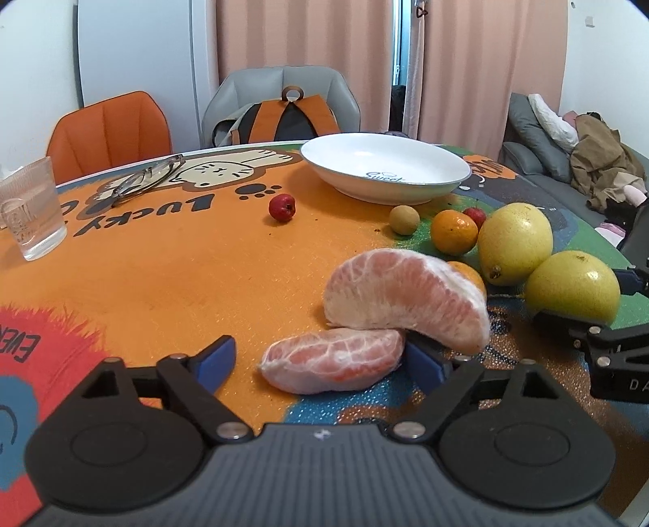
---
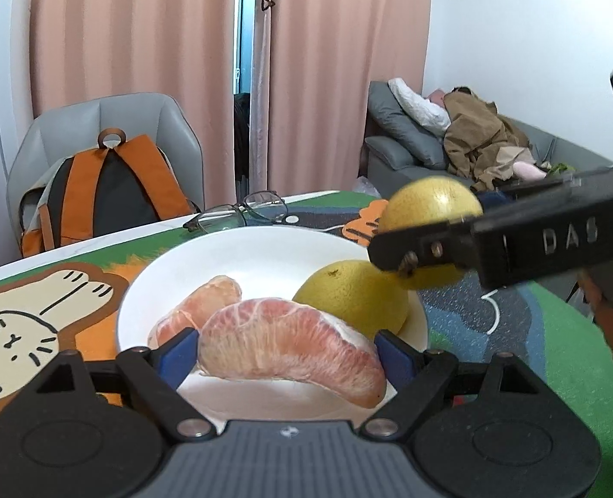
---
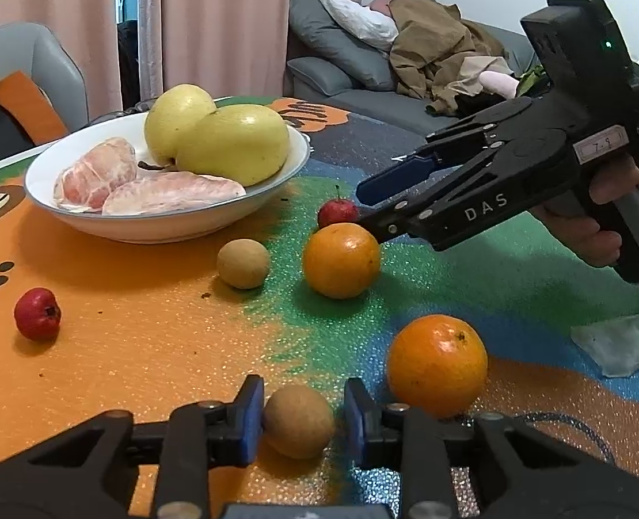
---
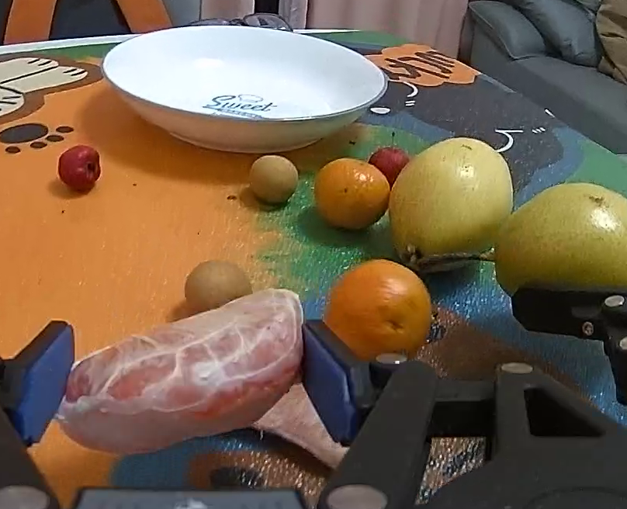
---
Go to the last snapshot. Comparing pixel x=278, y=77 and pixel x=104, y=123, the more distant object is pixel x=278, y=77.
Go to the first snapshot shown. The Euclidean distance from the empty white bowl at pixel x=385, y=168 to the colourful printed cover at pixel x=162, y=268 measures thirty centimetres.
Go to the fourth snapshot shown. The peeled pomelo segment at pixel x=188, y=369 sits thirteen centimetres from the camera.
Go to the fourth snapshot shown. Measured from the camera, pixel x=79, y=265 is twenty-five centimetres away.
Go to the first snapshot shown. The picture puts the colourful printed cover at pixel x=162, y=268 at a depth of twenty-two centimetres.
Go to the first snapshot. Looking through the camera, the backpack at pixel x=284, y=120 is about seventy-three centimetres away.
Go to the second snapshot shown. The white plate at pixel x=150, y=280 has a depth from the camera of twenty-one centimetres.
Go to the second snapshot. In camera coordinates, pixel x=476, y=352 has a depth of twenty-two centimetres.
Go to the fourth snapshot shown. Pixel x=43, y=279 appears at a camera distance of twenty-four centimetres.
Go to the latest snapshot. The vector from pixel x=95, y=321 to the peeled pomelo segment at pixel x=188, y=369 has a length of twelve centimetres.
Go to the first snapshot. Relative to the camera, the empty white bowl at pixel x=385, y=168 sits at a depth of thirty-eight centimetres.
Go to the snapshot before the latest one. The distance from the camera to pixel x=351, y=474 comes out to fourteen centimetres.
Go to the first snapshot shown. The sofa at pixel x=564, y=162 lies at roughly one hundred thirty-nine centimetres from the camera.
